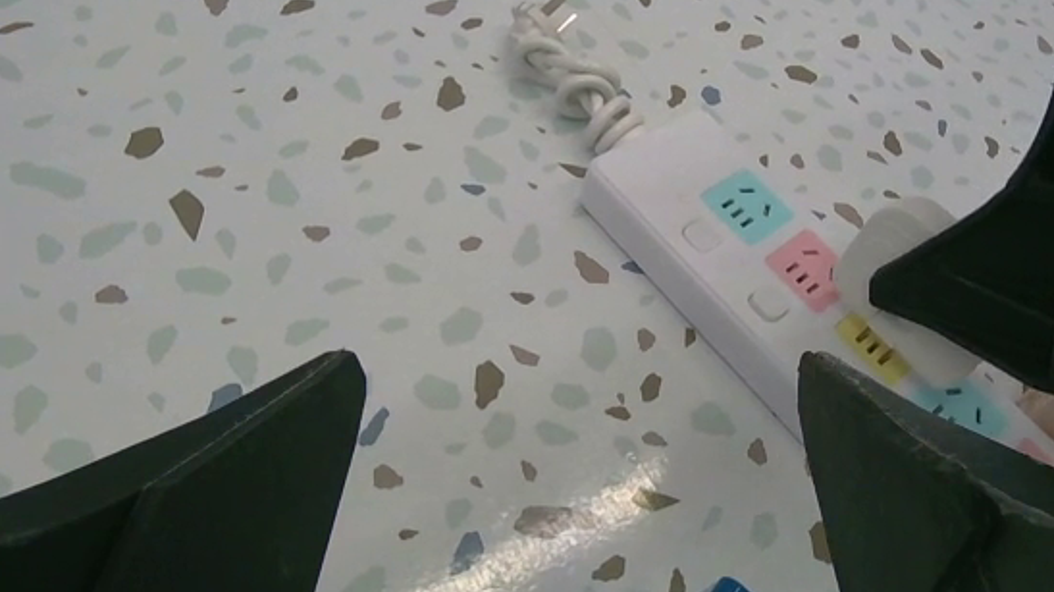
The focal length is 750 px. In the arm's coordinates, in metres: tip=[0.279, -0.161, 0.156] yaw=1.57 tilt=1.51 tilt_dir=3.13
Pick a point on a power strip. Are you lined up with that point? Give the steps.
Power strip: pixel (677, 197)
Where the gripper would land, going straight down: (507, 567)
Offset right in the picture ≈ 0.061 m
Offset up in the picture ≈ 0.154 m
Picture right, in the arm's axes = (cos(yaw), sin(yaw)) = (cos(1.57), sin(1.57)) = (0.001, 1.000)
Picture up, in the arm's axes = (-sin(yaw), cos(yaw)) = (-1.000, 0.001)
Move = offset right × picture right + offset up × picture up = 0.061 × (0.001, 1.000) + 0.154 × (-1.000, 0.001) = (-0.154, 0.061) m
New position = tip + move = (0.279, -0.161) + (-0.154, 0.061) = (0.125, -0.100) m
Length of the move = √((-0.154)² + 0.061²) = 0.166 m
Lined up (within 0.02 m)? 0.166 ≥ 0.02, so no
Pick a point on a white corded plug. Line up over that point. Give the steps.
White corded plug: pixel (592, 97)
Where the gripper would land, going straight down: (507, 567)
Offset right in the picture ≈ 0.022 m
Offset up in the picture ≈ 0.226 m
Picture right, in the arm's axes = (cos(yaw), sin(yaw)) = (cos(1.57), sin(1.57)) = (0.001, 1.000)
Picture up, in the arm's axes = (-sin(yaw), cos(yaw)) = (-1.000, 0.001)
Move = offset right × picture right + offset up × picture up = 0.022 × (0.001, 1.000) + 0.226 × (-1.000, 0.001) = (-0.226, 0.022) m
New position = tip + move = (0.279, -0.161) + (-0.226, 0.022) = (0.053, -0.139) m
Length of the move = √((-0.226)² + 0.022²) = 0.227 m
Lined up to begin with (within 0.02 m)? 0.227 ≥ 0.02, so no
